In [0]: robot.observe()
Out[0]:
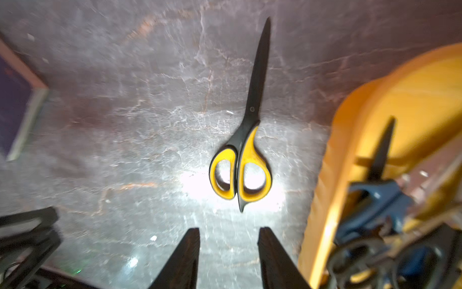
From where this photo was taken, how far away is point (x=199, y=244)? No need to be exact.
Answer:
roughly 0.10 meters
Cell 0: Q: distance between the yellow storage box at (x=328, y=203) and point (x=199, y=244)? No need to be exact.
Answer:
roughly 0.09 meters
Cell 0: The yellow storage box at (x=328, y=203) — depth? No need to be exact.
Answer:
roughly 0.12 meters
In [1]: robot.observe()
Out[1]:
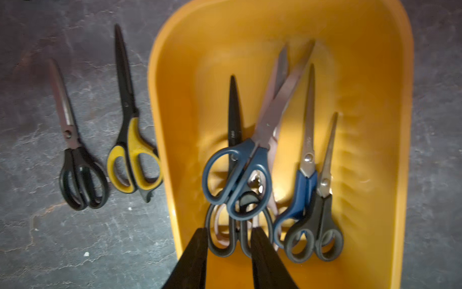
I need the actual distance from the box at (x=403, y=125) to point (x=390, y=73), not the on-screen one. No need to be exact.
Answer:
roughly 0.03 meters
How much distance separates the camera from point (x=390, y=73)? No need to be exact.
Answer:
roughly 0.11 meters
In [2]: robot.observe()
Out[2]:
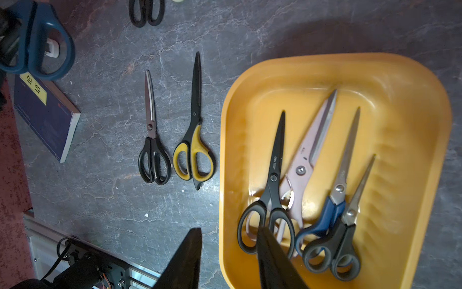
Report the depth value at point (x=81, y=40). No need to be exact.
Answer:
roughly 0.29 meters
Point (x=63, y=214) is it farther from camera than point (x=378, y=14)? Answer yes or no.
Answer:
yes
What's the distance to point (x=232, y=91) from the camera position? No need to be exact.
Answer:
roughly 0.16 meters
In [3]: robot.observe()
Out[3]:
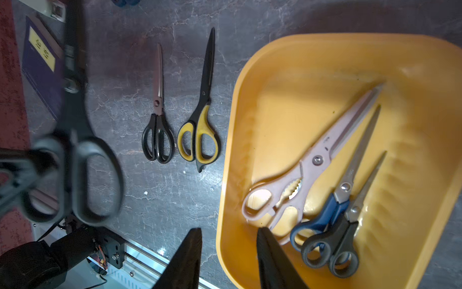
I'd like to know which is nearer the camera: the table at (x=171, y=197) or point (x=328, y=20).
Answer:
point (x=328, y=20)
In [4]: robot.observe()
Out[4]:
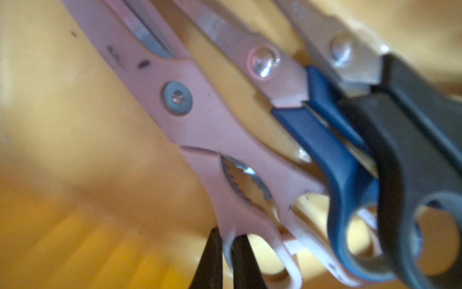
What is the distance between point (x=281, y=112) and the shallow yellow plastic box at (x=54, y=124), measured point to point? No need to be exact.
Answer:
roughly 0.11 meters
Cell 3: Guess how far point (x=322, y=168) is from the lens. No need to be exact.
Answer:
roughly 0.19 meters
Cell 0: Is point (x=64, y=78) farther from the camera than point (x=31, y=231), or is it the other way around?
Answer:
point (x=64, y=78)
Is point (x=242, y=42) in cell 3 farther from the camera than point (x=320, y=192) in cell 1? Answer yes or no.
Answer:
yes
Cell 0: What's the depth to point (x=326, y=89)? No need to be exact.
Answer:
roughly 0.16 meters
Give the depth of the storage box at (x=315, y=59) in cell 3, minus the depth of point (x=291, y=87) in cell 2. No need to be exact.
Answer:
-0.04 meters
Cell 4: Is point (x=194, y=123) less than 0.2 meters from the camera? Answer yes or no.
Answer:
yes
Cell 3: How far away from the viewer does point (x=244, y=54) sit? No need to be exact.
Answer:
roughly 0.21 meters
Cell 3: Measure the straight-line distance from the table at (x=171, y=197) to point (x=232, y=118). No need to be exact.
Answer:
roughly 0.20 meters
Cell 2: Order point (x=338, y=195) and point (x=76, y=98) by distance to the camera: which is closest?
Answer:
point (x=338, y=195)
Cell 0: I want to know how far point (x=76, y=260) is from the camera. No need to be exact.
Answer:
roughly 0.27 meters
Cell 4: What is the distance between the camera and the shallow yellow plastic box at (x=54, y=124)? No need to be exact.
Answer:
roughly 0.08 meters
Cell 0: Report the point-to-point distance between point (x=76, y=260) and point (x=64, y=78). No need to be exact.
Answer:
roughly 0.26 meters
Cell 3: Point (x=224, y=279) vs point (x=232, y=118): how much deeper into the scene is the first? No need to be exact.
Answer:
roughly 0.12 meters
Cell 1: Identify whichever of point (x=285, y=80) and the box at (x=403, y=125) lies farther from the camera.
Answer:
point (x=285, y=80)
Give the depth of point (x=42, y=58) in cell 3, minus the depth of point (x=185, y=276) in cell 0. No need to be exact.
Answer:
0.27 meters
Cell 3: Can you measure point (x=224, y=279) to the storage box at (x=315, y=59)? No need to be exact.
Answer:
roughly 0.32 meters
